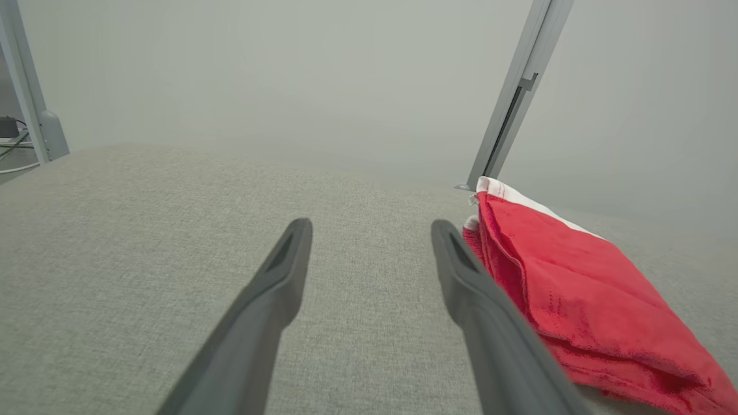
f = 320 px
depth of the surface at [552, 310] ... 18 cm
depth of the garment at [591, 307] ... 18 cm
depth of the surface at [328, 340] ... 20 cm
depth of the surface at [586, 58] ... 58 cm
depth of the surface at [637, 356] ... 17 cm
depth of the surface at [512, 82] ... 61 cm
